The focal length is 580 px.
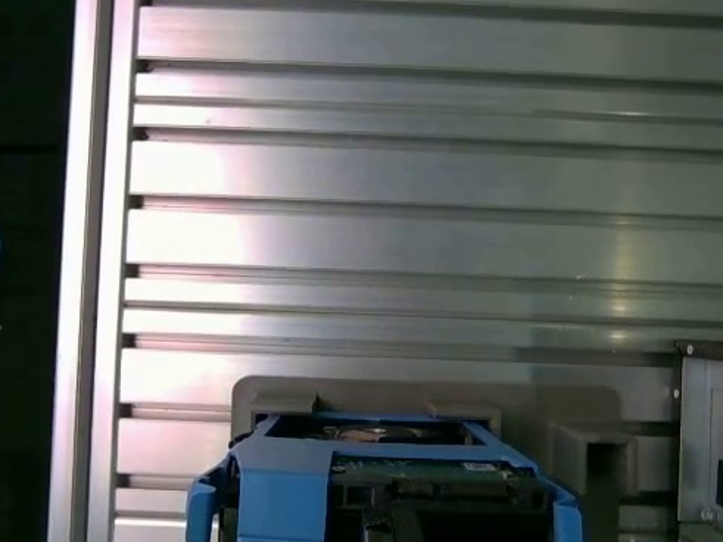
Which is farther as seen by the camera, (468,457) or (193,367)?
(193,367)

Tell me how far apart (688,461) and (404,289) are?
18.4 cm

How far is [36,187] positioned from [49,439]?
497 millimetres

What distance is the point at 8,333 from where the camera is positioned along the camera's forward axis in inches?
44.39

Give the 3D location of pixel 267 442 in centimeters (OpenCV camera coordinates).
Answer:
(-3.4, 6.2, 20.8)

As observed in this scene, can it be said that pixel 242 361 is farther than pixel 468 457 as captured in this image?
Yes

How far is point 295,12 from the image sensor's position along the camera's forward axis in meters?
0.345

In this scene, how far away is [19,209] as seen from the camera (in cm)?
115.0

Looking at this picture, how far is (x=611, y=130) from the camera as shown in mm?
342

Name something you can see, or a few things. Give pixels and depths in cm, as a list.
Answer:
- disk [284, 494]: 16.8 cm

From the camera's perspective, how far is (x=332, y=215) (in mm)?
336

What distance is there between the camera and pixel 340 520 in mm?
170

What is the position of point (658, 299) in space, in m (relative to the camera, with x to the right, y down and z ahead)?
(0.172, 0.017, 0.335)

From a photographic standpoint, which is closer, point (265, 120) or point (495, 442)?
point (495, 442)

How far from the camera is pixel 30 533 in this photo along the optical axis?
42.81 inches

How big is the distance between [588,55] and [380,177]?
14.1 centimetres

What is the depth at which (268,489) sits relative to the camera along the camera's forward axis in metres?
0.168

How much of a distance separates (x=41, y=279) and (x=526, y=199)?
1.079m
